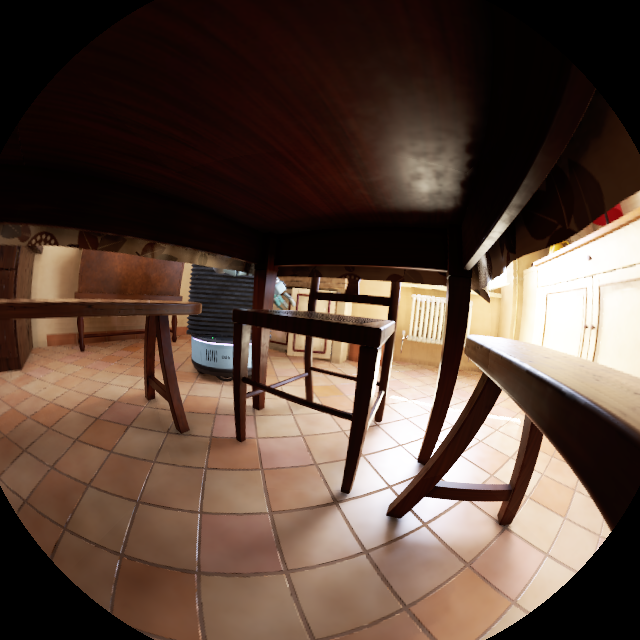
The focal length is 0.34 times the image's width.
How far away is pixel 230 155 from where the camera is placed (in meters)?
0.30

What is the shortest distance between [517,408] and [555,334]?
1.651 feet

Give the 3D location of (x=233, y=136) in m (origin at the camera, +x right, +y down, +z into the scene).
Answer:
(-0.142, -0.301, 0.247)

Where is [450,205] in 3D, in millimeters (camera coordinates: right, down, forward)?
(309, -271, 400)

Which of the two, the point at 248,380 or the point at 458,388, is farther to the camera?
the point at 458,388

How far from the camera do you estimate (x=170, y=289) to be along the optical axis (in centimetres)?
168.8

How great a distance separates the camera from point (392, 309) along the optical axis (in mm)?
744

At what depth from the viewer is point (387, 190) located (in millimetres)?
405

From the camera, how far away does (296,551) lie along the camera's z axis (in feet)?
0.84

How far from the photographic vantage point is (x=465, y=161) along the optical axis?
0.24 metres

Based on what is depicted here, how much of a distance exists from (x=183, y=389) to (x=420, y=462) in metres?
1.10

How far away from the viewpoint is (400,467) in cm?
54.9

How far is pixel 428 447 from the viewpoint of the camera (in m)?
0.55

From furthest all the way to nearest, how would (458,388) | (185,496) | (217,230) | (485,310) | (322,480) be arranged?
1. (485,310)
2. (458,388)
3. (217,230)
4. (322,480)
5. (185,496)

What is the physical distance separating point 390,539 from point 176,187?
96.8cm

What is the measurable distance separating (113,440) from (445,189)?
1152 mm

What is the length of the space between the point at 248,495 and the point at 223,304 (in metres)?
1.00

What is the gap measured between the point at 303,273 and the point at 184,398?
0.79 meters

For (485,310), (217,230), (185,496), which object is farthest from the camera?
(485,310)

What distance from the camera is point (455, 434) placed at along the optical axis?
30.8cm

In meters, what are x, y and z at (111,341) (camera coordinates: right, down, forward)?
(-1.972, 0.203, 1.374)

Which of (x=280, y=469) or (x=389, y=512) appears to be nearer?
(x=389, y=512)
